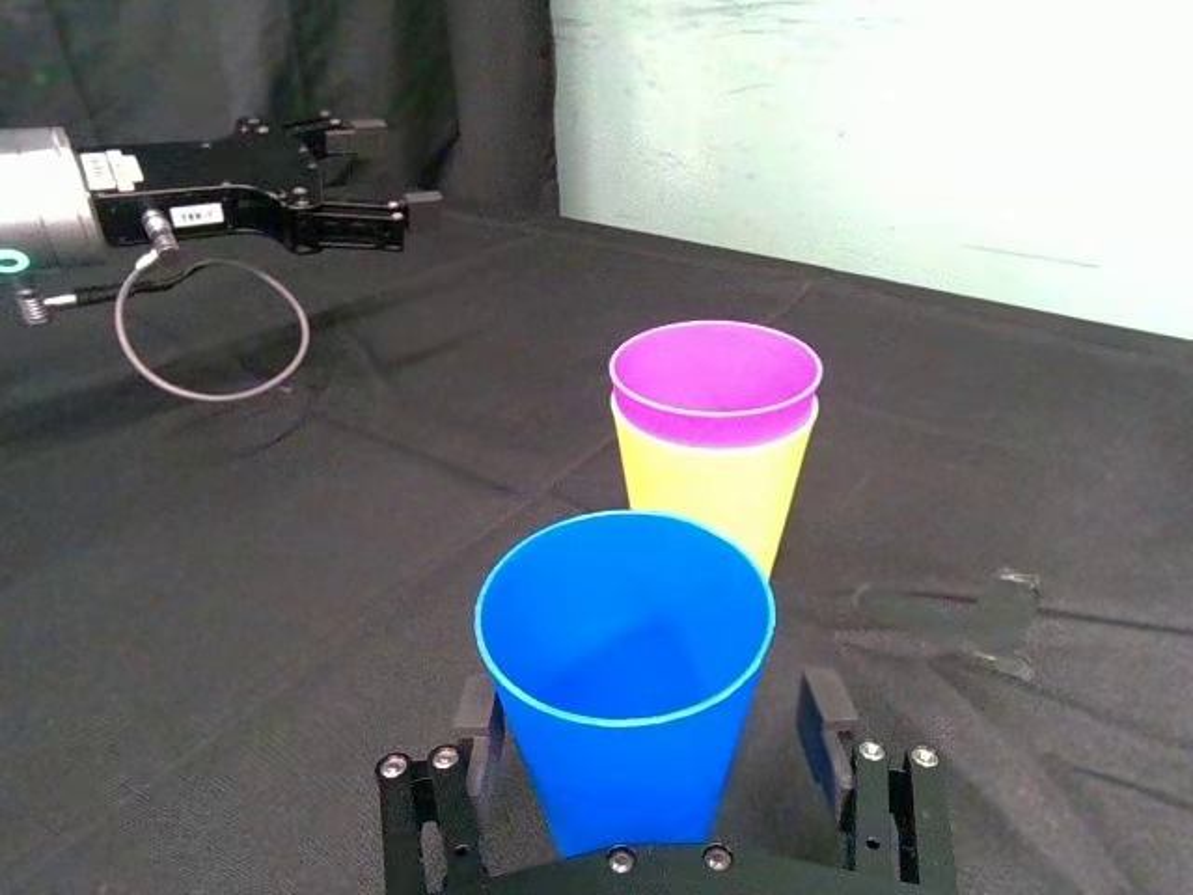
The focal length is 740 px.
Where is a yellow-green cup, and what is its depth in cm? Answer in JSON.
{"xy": [709, 495], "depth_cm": 21.5}
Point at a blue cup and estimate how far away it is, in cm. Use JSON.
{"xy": [625, 683], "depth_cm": 21.2}
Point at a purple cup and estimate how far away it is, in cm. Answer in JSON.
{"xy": [713, 381], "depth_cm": 25.7}
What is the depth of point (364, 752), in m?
0.222
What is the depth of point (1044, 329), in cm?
45.1
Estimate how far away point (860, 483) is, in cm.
32.6
